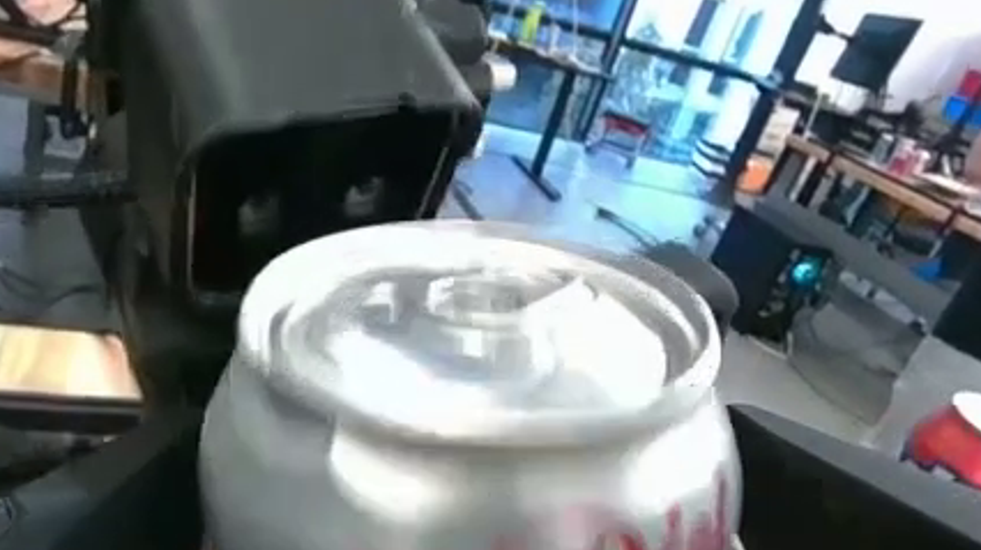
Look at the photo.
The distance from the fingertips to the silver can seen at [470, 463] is 43 mm.
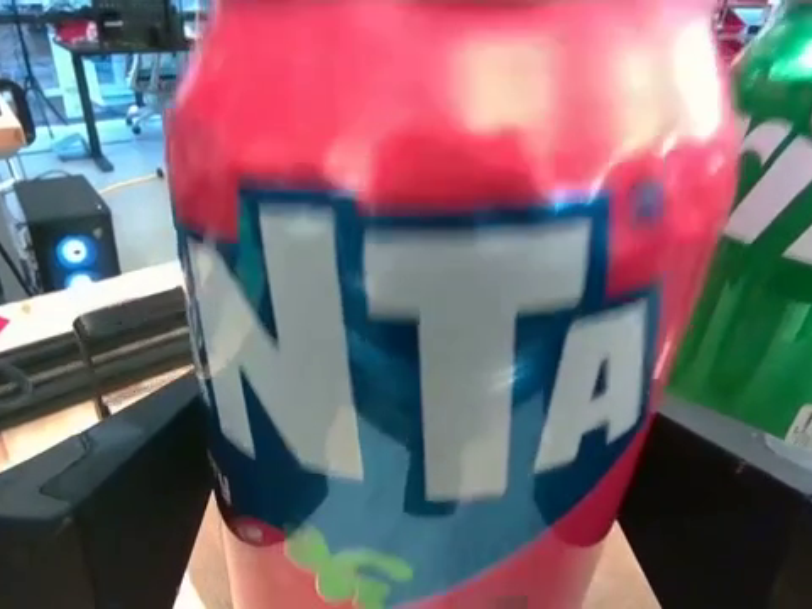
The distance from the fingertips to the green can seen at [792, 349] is 86 mm.
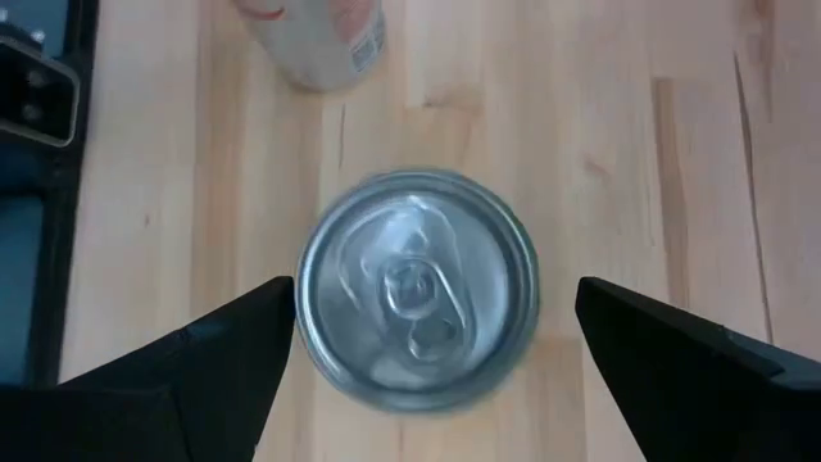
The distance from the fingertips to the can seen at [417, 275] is 13 mm.
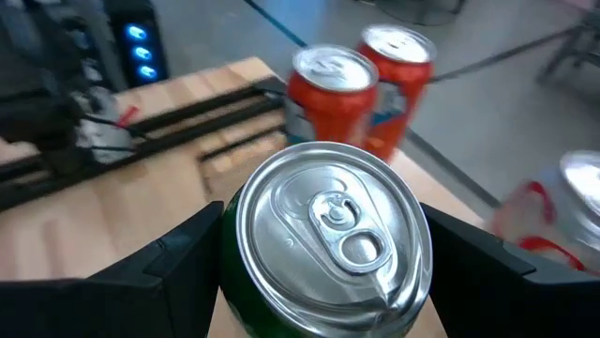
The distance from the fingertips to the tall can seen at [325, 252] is 29 mm.
